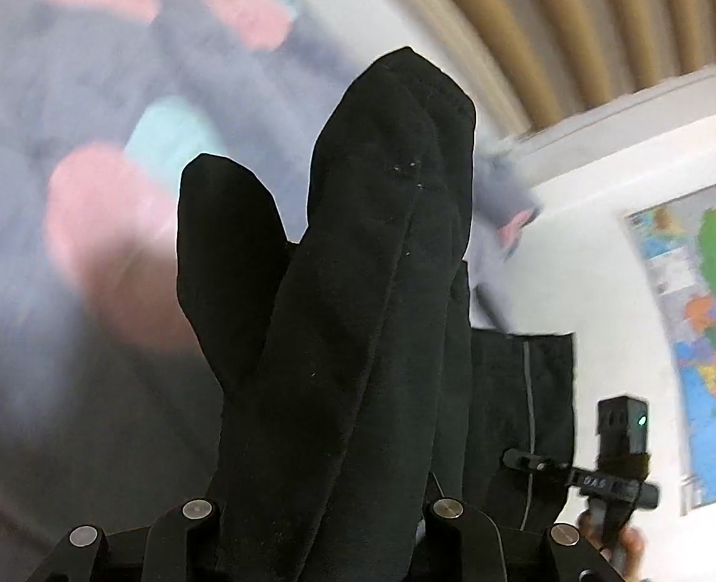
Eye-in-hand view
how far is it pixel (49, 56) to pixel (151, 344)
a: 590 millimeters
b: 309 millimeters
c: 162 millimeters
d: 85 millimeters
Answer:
b
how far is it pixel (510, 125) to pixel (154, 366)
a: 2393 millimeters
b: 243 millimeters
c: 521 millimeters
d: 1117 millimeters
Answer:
d
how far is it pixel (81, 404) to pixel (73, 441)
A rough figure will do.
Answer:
26 millimeters.
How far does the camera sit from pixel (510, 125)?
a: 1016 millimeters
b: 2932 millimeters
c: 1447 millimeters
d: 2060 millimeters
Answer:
a
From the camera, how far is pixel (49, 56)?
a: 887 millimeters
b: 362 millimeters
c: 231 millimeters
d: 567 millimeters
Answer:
c
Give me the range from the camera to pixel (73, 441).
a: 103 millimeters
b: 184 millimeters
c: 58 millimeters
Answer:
b
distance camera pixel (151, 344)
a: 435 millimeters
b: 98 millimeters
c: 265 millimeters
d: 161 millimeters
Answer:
c
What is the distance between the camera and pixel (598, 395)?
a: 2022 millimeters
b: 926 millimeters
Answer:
b
